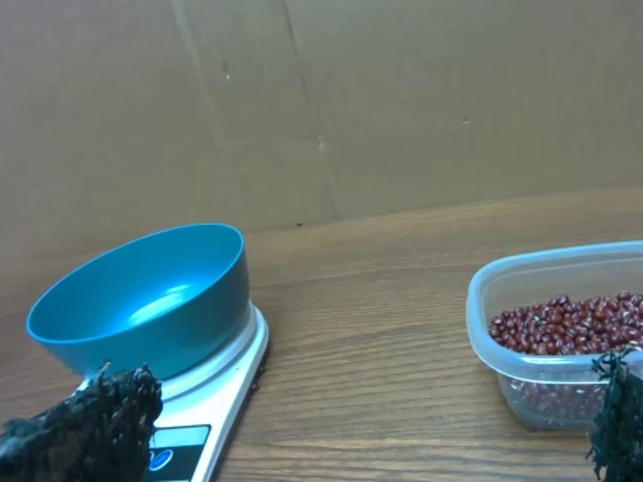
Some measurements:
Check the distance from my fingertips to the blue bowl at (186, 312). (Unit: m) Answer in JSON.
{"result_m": 0.260}

